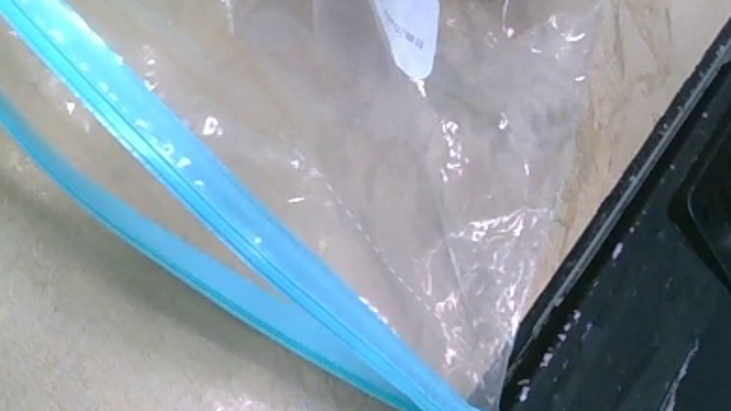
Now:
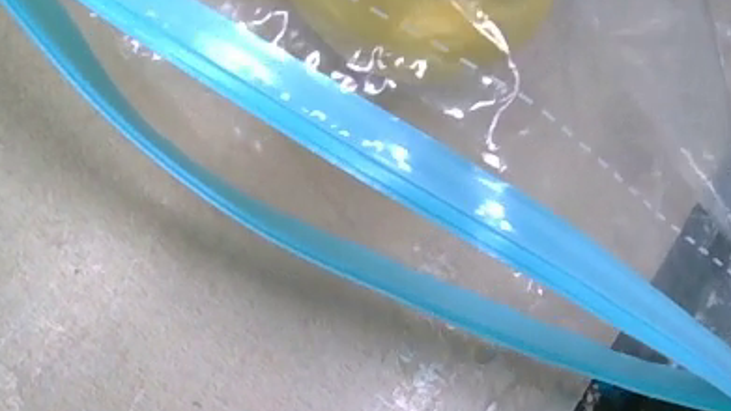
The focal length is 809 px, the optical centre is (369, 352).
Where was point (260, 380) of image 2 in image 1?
out of view
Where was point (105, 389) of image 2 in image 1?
[66, 409]
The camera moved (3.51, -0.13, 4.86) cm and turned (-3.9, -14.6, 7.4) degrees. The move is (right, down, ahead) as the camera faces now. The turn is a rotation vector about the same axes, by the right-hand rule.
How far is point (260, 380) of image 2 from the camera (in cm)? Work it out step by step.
In image 1: out of view, so can't triangulate
Depth ≈ 18.7 cm
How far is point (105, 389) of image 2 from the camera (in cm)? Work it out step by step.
In image 1: (66, 409)
Lens distortion: small
Without the rotation = (66, 409) rotated by (3.9, 14.6, -7.4) degrees = (291, 375)
Parallax in x = 291 - 105 = 186 px
Pixels from centre = 291 - 369 = -78 px
Depth = (focal length * move right - pixels from centre * move ahead) / parallax = (809 * 3.51 - (-78) * 4.86) / 186 = (2839.59 - (-379.08)) / 186 = 3218.67 / 186 = 17.3 cm
